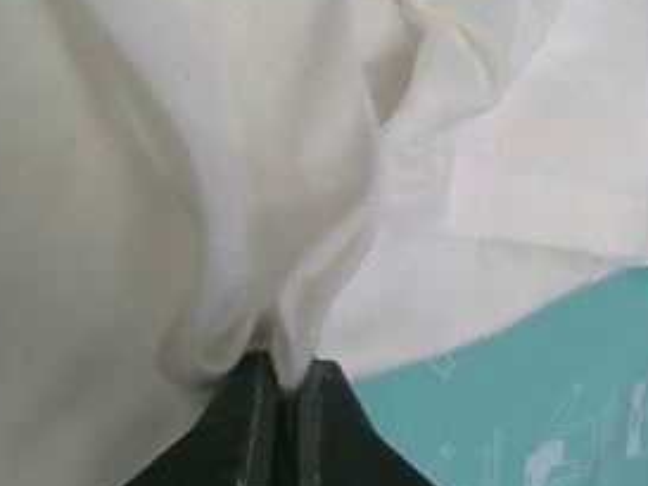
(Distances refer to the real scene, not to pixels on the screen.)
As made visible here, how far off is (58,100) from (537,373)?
0.199 m

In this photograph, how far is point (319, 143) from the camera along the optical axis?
0.155m

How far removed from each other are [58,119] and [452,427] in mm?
164

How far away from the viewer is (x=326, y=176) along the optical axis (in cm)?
15.3

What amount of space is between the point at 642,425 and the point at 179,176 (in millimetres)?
267

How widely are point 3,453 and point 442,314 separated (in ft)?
0.414

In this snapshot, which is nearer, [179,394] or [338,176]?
[338,176]

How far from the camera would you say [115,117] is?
16.1 cm

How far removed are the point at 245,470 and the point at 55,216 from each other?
3.21 inches

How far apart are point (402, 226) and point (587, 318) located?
0.396 feet

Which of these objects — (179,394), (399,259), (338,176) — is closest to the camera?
(338,176)

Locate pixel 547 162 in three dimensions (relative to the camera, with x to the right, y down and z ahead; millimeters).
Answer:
(58, -21, 245)

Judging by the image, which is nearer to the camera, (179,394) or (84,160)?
(84,160)

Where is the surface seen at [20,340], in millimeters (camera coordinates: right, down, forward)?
(-55, 18, 166)

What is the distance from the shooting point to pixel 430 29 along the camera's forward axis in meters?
0.206

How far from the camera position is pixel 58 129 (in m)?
0.158

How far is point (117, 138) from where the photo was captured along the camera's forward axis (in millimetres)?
162

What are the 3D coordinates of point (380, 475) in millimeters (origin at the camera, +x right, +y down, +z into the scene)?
(6, 24, 94)

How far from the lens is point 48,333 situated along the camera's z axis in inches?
6.66

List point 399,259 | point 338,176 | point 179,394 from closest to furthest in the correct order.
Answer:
1. point 338,176
2. point 179,394
3. point 399,259

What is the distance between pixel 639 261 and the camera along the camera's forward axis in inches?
11.10

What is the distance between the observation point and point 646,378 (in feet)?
1.189

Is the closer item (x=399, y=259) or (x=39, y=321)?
(x=39, y=321)
